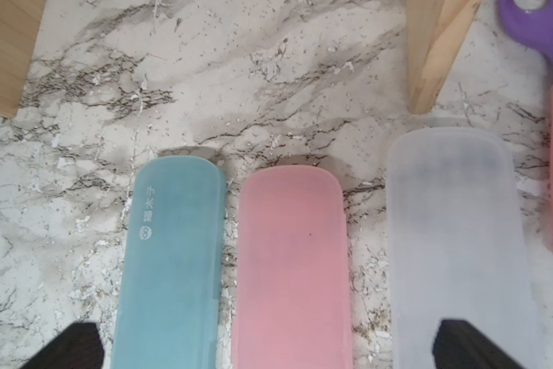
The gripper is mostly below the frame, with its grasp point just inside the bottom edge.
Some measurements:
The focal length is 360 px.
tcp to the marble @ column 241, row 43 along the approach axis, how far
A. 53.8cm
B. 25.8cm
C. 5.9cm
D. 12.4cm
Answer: B.
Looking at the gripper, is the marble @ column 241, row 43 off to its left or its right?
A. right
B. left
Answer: B.
